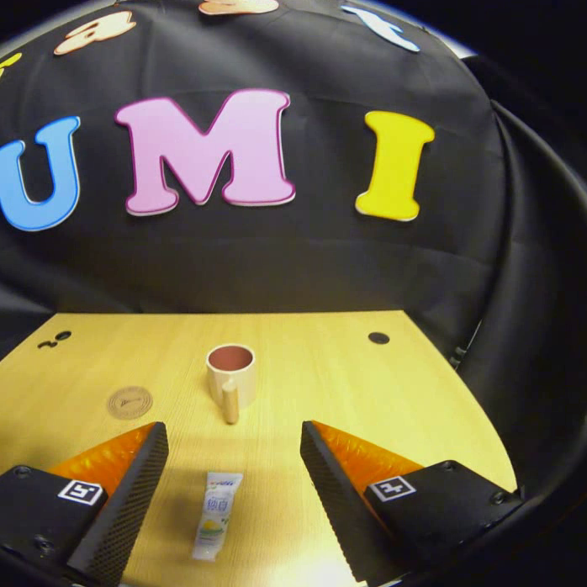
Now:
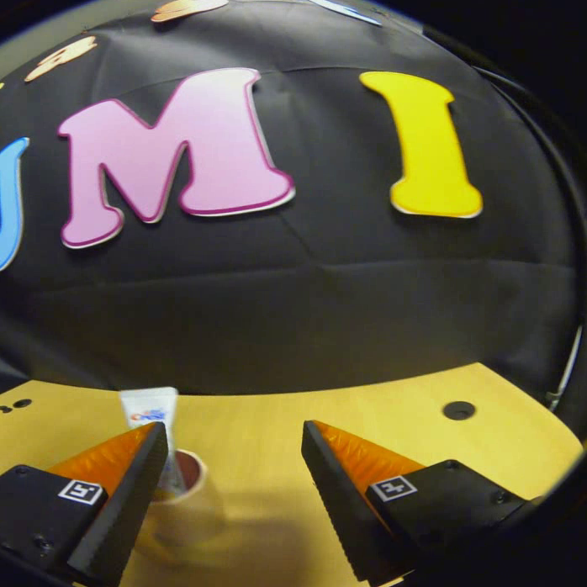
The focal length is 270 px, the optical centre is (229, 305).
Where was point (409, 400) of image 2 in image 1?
[348, 327]
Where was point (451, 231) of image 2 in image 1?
[392, 226]
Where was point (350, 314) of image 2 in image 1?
[316, 268]
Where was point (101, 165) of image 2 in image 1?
[161, 156]
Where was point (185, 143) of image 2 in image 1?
[229, 152]
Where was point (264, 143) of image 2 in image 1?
[282, 160]
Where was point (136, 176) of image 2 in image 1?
[191, 170]
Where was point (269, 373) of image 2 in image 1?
[262, 301]
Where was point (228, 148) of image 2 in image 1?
[258, 160]
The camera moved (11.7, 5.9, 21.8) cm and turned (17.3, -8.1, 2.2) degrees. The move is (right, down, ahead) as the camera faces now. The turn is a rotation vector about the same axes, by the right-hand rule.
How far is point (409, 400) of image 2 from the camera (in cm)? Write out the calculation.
In image 1: (348, 327)
Lens distortion: too large to triangulate
Estimated depth ≈ 30.5 cm
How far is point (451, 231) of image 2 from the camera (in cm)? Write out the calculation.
In image 1: (392, 226)
Lens distortion: too large to triangulate
Estimated depth ≈ 28.1 cm
